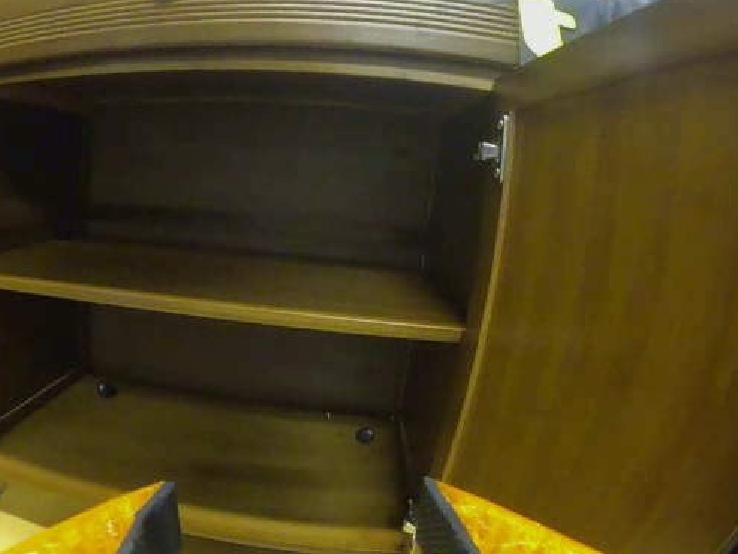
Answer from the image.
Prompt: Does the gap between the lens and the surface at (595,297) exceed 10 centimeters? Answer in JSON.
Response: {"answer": true}

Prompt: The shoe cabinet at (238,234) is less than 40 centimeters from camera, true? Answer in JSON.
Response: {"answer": false}

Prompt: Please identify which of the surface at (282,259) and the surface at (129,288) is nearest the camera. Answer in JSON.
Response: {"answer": "surface at (129,288)"}

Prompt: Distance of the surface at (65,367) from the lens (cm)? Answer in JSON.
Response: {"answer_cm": 64.0}

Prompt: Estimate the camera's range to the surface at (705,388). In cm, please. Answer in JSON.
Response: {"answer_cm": 13.2}

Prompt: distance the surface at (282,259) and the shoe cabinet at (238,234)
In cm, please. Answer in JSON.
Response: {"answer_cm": 10.2}

